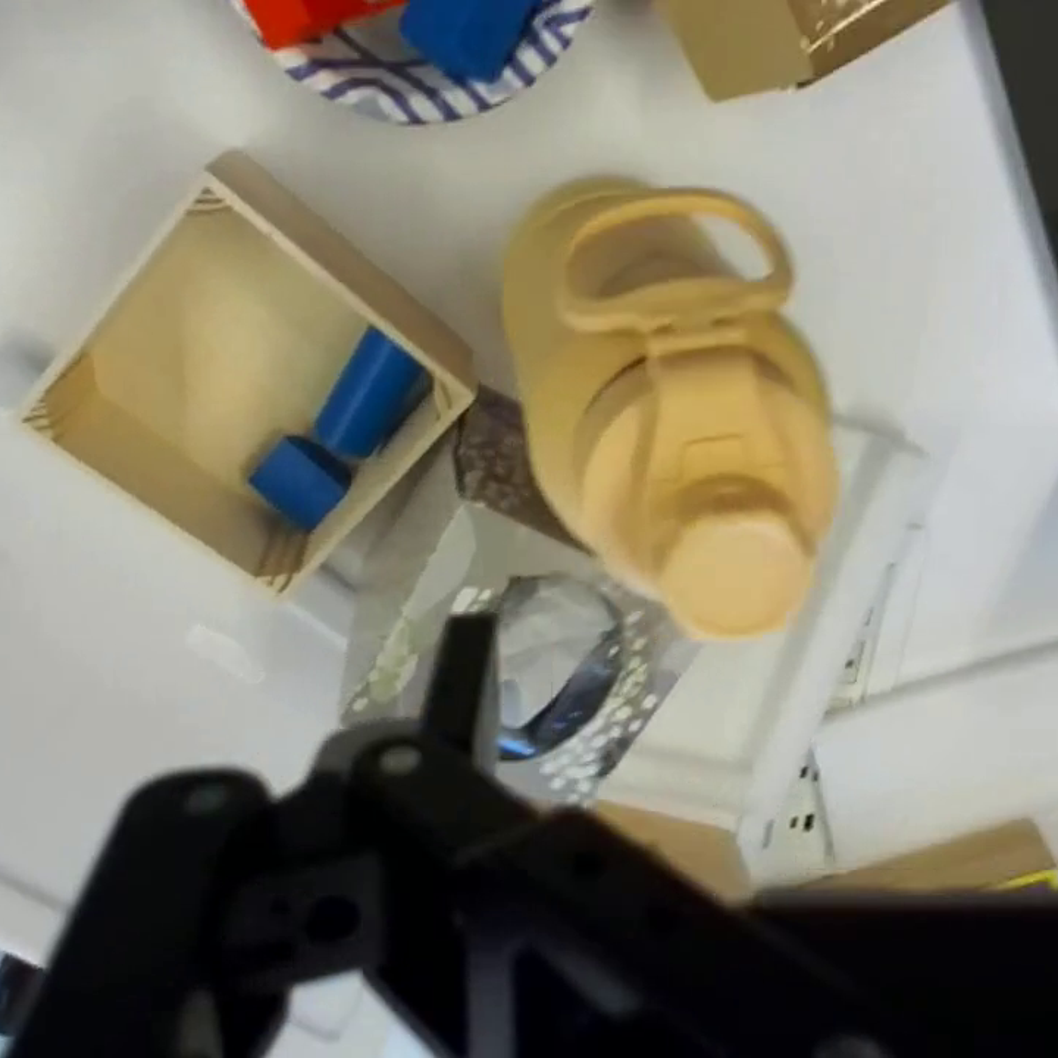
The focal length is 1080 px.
Who's closer to the camera, the tall yellow bottle at <663, 396> or the small dark-blue block at <299, 479>?
A) the tall yellow bottle
B) the small dark-blue block
A) the tall yellow bottle
Estimate the distance from the camera to the longer blue cylinder at <371, 396>.
A) 15 centimetres
B) 33 centimetres
C) 22 centimetres
D) 48 centimetres
D) 48 centimetres
I'm wondering whether the small dark-blue block at <299, 479> is less wide than 2.6 centimetres.
A) Yes
B) No
B) No
Measure how far the large plastic lid at <46, 631> and the small dark-blue block at <299, 479> are from each other.
A) 16 centimetres
B) 9 centimetres
A) 16 centimetres
how far between the tall yellow bottle at <663, 396> and the longer blue cylinder at <371, 396>
A) 12 centimetres
B) 22 centimetres
B) 22 centimetres
